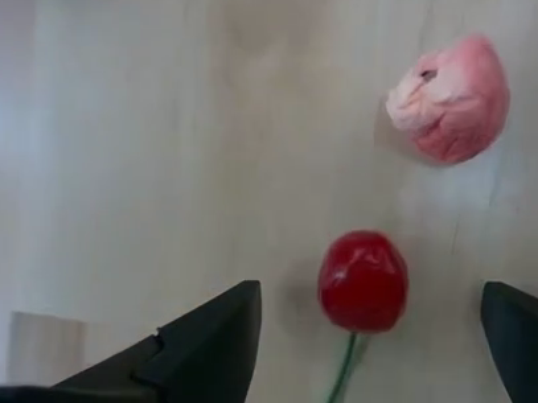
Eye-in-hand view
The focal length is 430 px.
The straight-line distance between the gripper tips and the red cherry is 14 millimetres.
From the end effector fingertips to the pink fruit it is 52 millimetres.
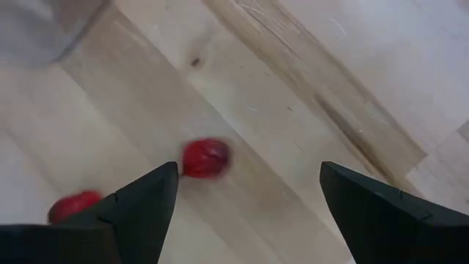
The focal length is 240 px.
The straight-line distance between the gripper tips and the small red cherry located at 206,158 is 26 millimetres.
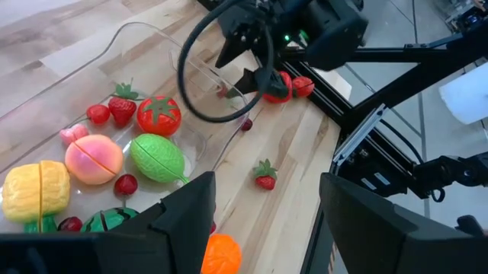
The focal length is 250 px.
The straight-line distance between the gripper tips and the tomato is 228 millimetres.
